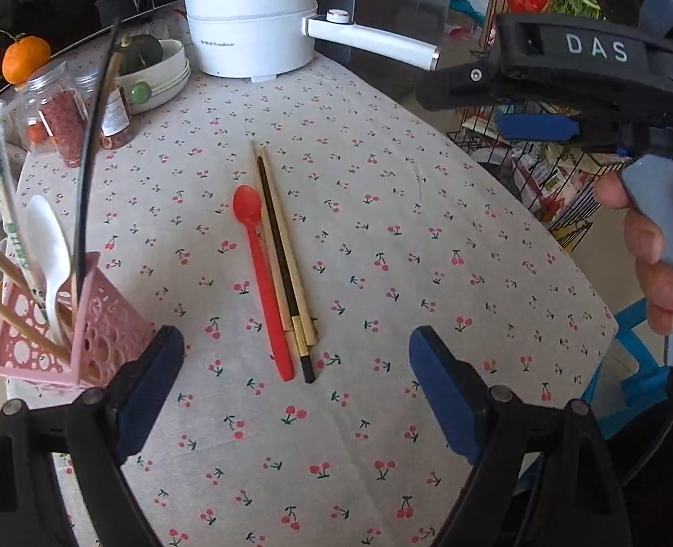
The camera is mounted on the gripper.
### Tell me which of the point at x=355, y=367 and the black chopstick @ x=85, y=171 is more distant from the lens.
The point at x=355, y=367

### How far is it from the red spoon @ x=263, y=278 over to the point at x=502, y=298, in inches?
8.4 inches

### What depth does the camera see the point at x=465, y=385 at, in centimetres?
8.2 centimetres

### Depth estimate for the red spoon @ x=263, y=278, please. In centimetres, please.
25.0 centimetres

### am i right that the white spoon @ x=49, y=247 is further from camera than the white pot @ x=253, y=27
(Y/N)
N

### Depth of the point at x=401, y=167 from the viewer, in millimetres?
347 millimetres

